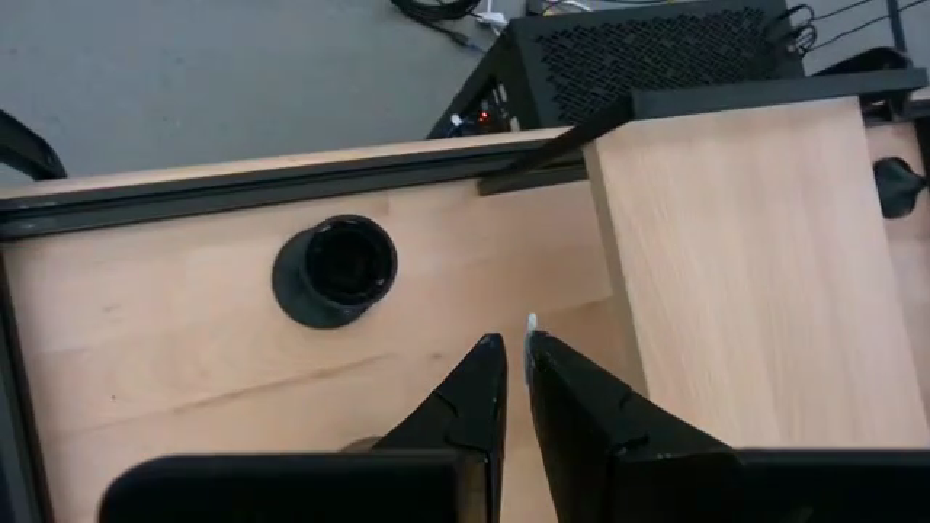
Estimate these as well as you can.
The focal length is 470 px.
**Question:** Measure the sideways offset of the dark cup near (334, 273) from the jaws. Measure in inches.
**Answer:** Roughly 2.2in left.

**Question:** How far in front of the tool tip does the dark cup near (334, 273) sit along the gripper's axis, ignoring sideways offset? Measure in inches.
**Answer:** 2.1in or so.

